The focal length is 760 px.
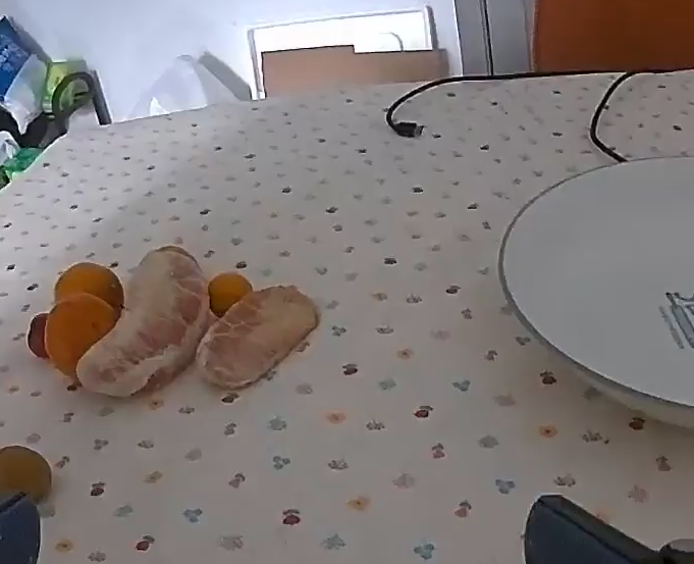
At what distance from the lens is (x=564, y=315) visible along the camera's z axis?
0.328m

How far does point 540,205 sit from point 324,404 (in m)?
0.147

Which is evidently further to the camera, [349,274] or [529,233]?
[349,274]

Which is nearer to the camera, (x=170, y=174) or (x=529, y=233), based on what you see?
(x=529, y=233)

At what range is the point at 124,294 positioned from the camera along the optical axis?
403 millimetres

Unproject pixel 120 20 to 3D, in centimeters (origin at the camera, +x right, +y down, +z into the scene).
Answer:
(-59.9, -71.4, 191.6)

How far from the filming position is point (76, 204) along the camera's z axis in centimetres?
56.7

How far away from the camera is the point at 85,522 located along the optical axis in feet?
0.938

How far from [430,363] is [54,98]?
1.779 meters

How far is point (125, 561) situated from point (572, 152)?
38.5cm

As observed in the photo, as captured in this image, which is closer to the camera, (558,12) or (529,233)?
(529,233)

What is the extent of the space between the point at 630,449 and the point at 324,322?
0.540 ft

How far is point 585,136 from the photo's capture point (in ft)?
1.701

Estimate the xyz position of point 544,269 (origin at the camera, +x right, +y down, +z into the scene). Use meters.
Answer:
(0.092, -0.006, 0.346)

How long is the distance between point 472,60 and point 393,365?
160.0 cm

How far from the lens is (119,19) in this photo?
1911 millimetres

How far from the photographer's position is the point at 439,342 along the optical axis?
351 mm

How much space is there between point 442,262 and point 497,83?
11.41 inches

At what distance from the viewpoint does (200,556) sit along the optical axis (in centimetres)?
26.4

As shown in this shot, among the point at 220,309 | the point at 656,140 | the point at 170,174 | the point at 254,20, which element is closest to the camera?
the point at 220,309

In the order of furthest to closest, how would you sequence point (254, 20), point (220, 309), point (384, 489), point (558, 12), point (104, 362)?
1. point (254, 20)
2. point (558, 12)
3. point (220, 309)
4. point (104, 362)
5. point (384, 489)

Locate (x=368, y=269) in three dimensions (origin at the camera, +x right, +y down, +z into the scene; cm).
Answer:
(1.2, -0.7, 41.3)

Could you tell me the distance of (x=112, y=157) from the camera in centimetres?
64.4
